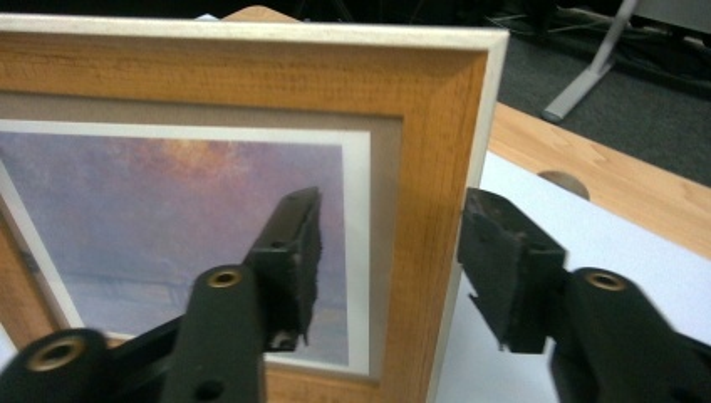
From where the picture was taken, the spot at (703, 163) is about 110.5 centimeters away.
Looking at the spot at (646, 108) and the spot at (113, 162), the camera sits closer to the spot at (113, 162).
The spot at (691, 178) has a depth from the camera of 106.6 centimeters.
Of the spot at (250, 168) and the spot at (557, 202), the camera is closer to the spot at (250, 168).
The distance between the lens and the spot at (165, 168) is 13.9 centimeters.
